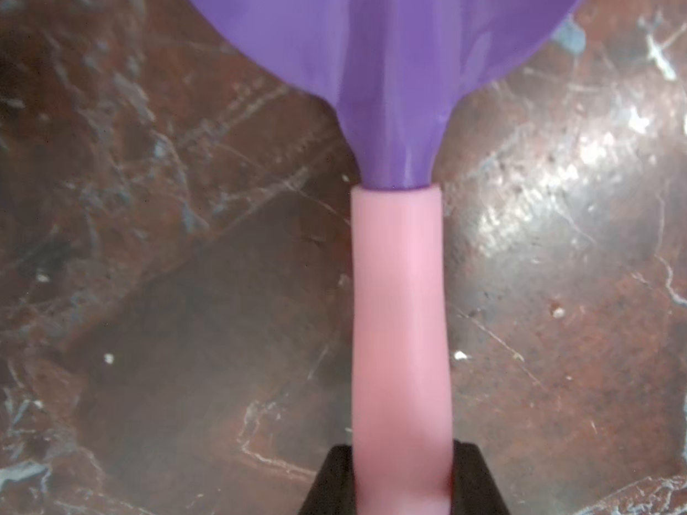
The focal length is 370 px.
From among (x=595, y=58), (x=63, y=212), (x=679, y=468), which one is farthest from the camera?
(x=679, y=468)

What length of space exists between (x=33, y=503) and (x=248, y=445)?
3.36 inches

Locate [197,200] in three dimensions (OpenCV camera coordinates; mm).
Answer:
(-31, -12, 89)

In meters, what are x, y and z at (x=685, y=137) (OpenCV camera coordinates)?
(0.075, -0.025, 0.070)

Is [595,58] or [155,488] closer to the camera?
[595,58]

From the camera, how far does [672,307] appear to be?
89mm

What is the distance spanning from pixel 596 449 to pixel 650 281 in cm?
6.6

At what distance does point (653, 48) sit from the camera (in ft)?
0.208

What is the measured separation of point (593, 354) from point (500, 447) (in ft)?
0.149

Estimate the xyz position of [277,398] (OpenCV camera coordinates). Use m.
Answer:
(-0.018, 0.040, 0.117)

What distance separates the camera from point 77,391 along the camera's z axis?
122 mm

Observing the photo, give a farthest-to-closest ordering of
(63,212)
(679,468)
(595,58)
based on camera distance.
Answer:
(679,468) > (63,212) > (595,58)

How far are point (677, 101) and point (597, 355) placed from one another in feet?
0.218

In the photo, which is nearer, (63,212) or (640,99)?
(640,99)

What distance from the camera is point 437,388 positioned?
72mm

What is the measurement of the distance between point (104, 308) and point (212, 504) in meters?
0.084

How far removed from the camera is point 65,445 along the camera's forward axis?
0.135 metres

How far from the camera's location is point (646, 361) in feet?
0.322

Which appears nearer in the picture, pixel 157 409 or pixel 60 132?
pixel 60 132

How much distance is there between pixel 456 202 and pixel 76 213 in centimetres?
8.6

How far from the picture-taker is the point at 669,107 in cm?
6.8

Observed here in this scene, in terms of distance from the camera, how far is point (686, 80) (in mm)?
65

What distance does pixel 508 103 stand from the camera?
7.2cm
